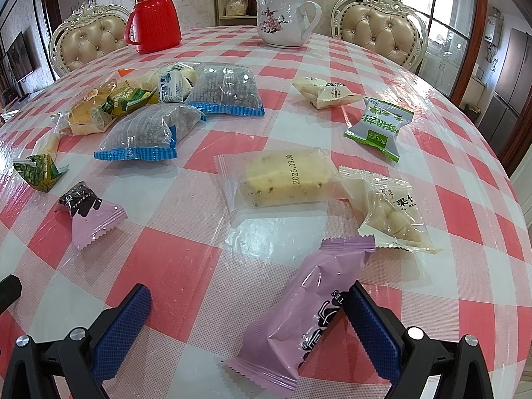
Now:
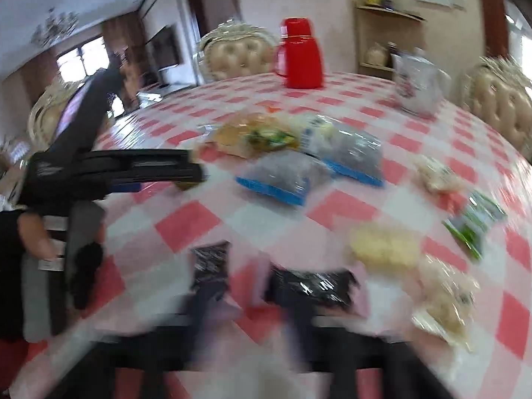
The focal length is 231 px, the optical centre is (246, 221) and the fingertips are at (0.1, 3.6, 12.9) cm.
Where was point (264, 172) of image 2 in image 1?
[123, 135]
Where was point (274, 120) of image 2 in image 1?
[128, 82]
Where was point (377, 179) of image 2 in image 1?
[256, 109]
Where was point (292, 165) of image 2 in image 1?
[153, 117]
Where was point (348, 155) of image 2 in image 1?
[217, 92]
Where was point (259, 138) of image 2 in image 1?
[114, 104]
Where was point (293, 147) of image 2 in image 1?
[153, 102]
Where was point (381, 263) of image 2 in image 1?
[291, 191]
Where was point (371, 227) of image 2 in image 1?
[265, 154]
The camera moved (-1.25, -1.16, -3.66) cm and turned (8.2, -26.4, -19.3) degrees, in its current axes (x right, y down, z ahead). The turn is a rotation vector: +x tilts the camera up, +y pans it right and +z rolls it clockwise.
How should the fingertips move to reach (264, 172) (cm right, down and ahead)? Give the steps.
Match in image 1: (123, 135)
Lens distortion: too large to triangulate
Estimated depth ≈ 22.9 cm
Right of the camera = (x - centre x) · depth / focal length = (264 - 246) · 22.9 / 231 = 1.8 cm
Down from the camera = (y - centre y) · depth / focal length = (172 - 221) · 22.9 / 231 = -4.9 cm
From the fingertips = (right, down, depth) - fingertips = (1.8, -4.9, 22.9) - (0.1, 3.6, 12.9) = (1.7, -8.5, 10.0) cm
Between the fingers? no
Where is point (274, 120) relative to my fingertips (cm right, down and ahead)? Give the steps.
Match in image 1: (128, 82)
Lens distortion: too large to triangulate
Estimated depth ≈ 30.2 cm
Right of the camera ≈ 3.8 cm
Down from the camera ≈ -14.2 cm
From the fingertips = (right, down, depth) - fingertips = (3.8, -14.2, 30.2) - (0.1, 3.6, 12.9) = (3.7, -17.8, 17.3) cm
Between the fingers? no
